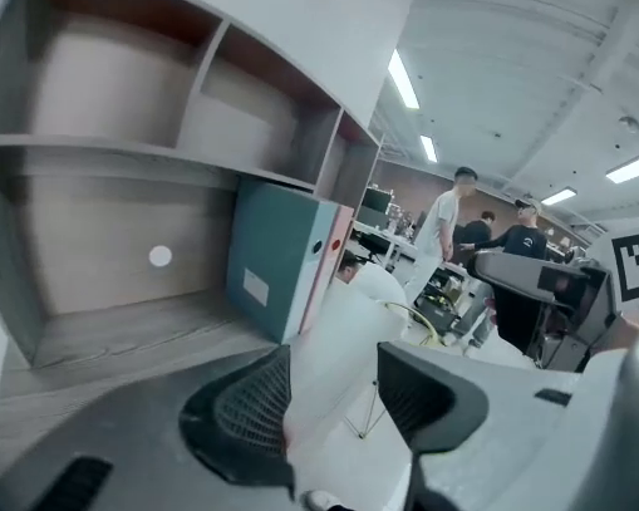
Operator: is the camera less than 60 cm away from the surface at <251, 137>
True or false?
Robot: true
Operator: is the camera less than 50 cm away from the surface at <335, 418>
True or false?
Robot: true
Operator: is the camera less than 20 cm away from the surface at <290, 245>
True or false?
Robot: false
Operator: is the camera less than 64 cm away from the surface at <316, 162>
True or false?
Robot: true
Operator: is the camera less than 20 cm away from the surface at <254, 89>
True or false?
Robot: false
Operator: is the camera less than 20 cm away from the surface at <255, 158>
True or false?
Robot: false
